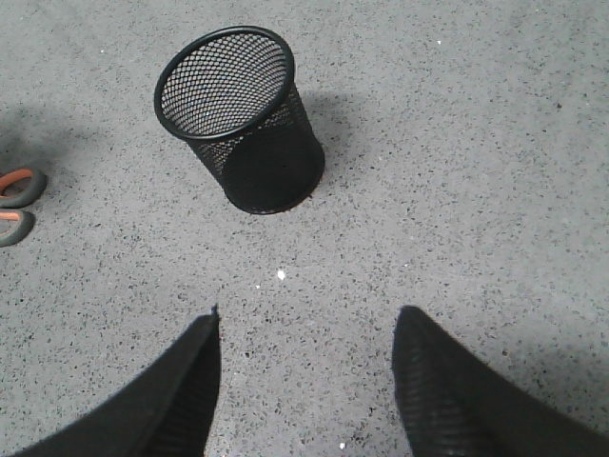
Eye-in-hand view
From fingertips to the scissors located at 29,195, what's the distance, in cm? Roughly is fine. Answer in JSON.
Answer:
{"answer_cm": 38}
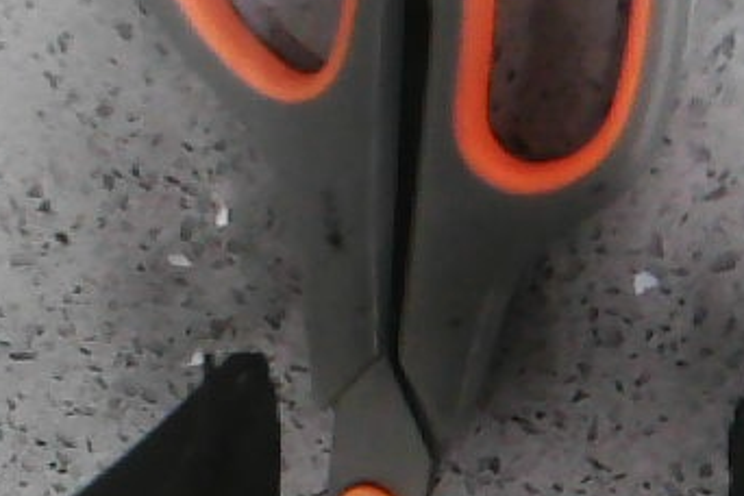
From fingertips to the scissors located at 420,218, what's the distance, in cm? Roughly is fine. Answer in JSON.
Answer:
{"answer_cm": 4}
